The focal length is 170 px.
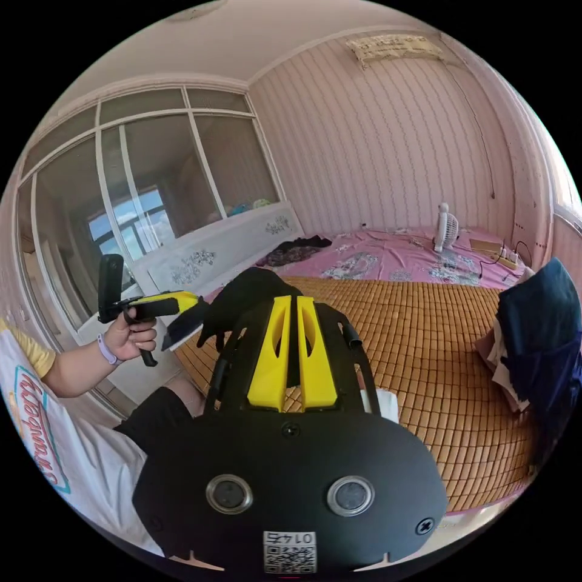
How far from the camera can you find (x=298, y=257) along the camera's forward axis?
47.92 inches

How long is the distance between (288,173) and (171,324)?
1.74 m

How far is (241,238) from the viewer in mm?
1339

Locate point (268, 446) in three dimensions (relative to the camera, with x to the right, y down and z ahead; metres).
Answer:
(-0.007, 0.045, 0.039)

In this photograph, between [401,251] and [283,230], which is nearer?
[401,251]

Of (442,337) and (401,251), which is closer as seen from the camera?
(442,337)

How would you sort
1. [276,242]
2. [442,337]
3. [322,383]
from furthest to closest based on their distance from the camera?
[276,242] → [442,337] → [322,383]

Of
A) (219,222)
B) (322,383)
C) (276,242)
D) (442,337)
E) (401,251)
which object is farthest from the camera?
(276,242)

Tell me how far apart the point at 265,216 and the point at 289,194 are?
0.46m

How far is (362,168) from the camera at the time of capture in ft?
3.76

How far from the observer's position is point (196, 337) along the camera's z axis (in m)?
0.75

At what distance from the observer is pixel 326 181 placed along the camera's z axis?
1.39 meters

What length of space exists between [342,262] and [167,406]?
103.3 cm

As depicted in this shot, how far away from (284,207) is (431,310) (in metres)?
1.65

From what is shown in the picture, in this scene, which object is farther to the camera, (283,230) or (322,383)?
(283,230)

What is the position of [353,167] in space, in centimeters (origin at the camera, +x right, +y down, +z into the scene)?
(52.8, -113.1, 118.3)

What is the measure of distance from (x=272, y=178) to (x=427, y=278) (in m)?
1.76

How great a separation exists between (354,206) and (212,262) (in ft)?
4.40

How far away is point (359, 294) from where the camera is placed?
0.65 meters

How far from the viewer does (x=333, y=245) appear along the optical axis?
127.2 cm

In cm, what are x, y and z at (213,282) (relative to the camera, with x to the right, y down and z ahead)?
(-60.0, -10.9, 120.9)

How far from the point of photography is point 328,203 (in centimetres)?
152.0

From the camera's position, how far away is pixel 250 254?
1.41 metres
